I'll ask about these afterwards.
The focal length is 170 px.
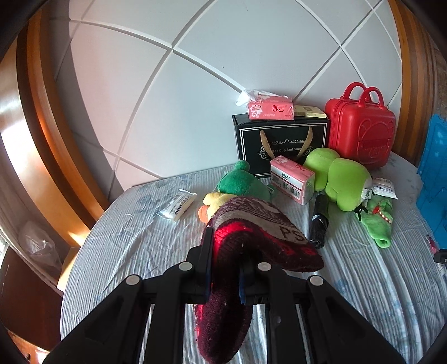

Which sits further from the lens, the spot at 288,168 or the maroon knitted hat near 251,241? The spot at 288,168
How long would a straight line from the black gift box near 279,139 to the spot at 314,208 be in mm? 207 millimeters
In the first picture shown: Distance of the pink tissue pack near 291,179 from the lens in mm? 389 millimeters
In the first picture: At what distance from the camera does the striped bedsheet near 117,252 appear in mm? 385 millimeters
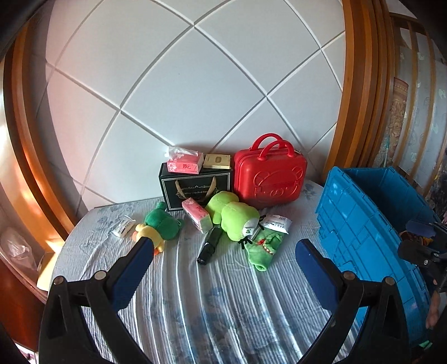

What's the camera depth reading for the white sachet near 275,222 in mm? 605 millimeters
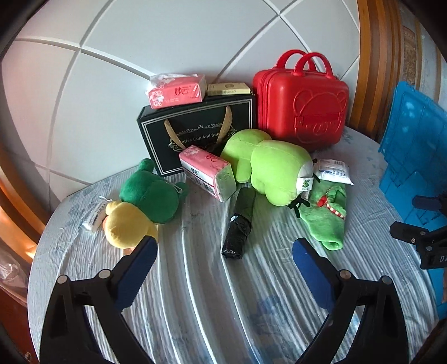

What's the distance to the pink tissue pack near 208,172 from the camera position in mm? 319 millimeters
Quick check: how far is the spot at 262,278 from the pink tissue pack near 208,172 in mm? 213 millimeters
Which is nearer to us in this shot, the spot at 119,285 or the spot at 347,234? The spot at 119,285
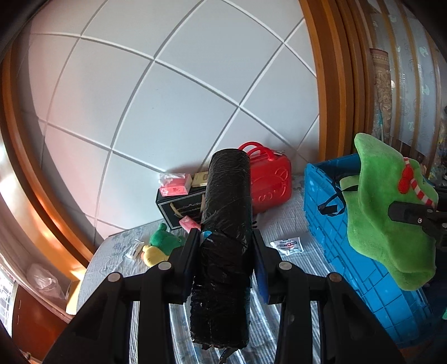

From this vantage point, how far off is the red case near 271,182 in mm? 677 millimeters
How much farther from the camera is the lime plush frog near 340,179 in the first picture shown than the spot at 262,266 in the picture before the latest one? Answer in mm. 72 millimeters
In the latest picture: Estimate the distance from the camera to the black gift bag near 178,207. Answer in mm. 716 millimeters
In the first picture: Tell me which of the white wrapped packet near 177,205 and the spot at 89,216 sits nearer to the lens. The white wrapped packet near 177,205
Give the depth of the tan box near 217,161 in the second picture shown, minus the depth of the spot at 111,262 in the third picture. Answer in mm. 381 millimeters
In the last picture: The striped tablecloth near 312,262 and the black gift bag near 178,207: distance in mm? 576 millimeters
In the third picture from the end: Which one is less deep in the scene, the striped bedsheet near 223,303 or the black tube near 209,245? The striped bedsheet
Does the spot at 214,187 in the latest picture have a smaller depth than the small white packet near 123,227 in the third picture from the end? Yes
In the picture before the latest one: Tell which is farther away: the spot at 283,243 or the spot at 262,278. The spot at 283,243
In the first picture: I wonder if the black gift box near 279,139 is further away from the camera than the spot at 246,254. Yes
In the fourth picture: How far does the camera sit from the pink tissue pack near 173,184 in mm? 663 millimeters
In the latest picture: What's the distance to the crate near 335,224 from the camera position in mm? 359 millimeters
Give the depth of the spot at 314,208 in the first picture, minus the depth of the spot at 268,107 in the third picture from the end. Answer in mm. -279 millimeters
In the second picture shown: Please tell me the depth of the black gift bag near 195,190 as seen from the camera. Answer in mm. 668 millimeters
